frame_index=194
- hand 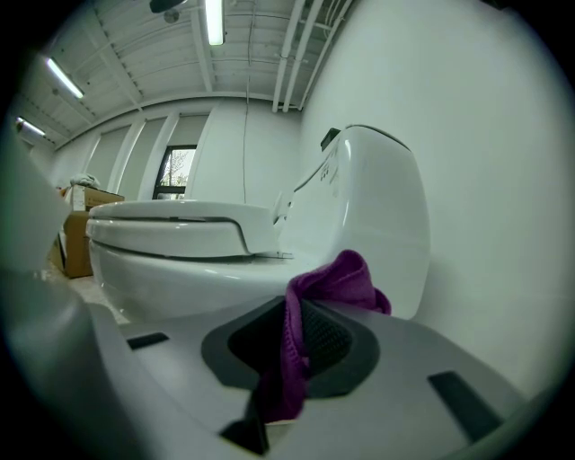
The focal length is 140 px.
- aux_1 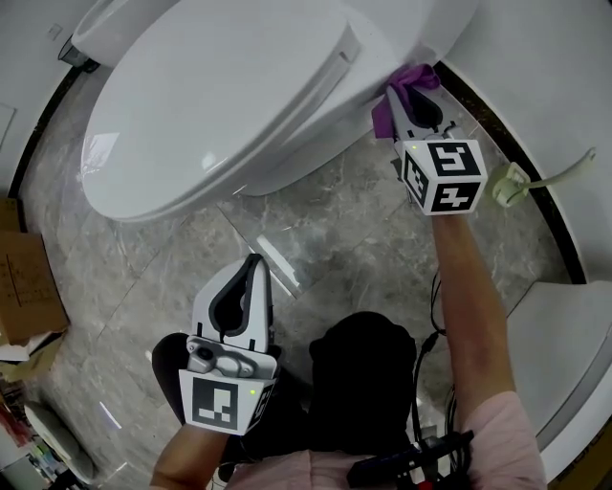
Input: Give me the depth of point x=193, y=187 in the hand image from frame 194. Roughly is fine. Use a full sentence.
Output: From the lens, point x=193, y=187 in the hand image from frame 194 is about 155 cm away.
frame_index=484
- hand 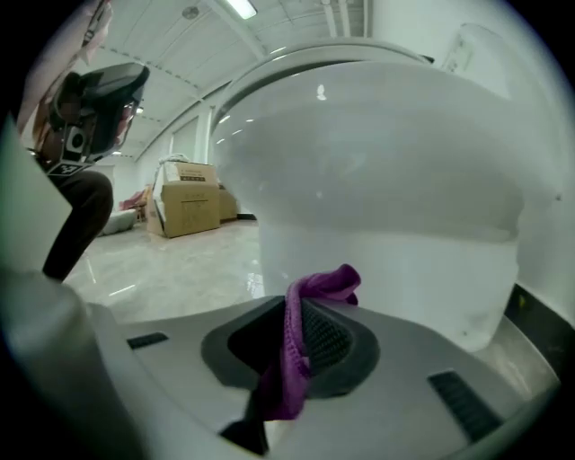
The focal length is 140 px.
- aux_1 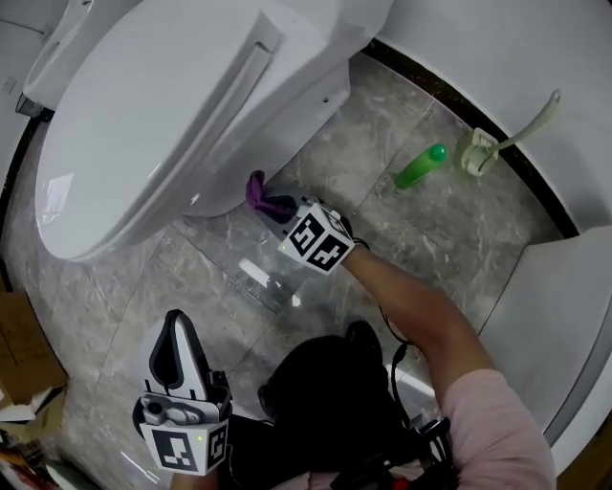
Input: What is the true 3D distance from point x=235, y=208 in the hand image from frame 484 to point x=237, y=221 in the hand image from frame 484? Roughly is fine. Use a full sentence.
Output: The distance of point x=235, y=208 in the hand image from frame 484 from point x=237, y=221 in the hand image from frame 484 is about 19 cm.
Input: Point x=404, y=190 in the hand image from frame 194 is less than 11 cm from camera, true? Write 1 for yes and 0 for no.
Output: 0
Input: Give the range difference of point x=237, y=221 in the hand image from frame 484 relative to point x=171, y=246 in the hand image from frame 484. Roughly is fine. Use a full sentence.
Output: The depth of point x=237, y=221 in the hand image from frame 484 exceeds that of point x=171, y=246 in the hand image from frame 484 by 113 cm.
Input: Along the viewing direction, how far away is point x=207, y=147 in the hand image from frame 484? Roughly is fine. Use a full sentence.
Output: From the lens, point x=207, y=147 in the hand image from frame 484 is about 231 cm away.
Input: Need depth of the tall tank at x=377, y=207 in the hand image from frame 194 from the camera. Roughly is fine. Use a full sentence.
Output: The range from the camera to the tall tank at x=377, y=207 in the hand image from frame 194 is 14 cm.
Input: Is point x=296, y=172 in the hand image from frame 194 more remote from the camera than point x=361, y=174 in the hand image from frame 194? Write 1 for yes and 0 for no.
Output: 1
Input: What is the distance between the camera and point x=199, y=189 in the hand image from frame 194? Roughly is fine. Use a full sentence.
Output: Looking through the camera, point x=199, y=189 in the hand image from frame 194 is about 157 cm away.
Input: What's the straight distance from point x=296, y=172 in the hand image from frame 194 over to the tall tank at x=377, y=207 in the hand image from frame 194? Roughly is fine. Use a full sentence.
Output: As the crow flies, point x=296, y=172 in the hand image from frame 194 to the tall tank at x=377, y=207 in the hand image from frame 194 is 188 cm.
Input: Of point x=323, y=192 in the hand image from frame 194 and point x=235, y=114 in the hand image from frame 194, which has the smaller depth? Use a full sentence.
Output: Of point x=323, y=192 in the hand image from frame 194 and point x=235, y=114 in the hand image from frame 194, the shallower in depth is point x=323, y=192 in the hand image from frame 194.
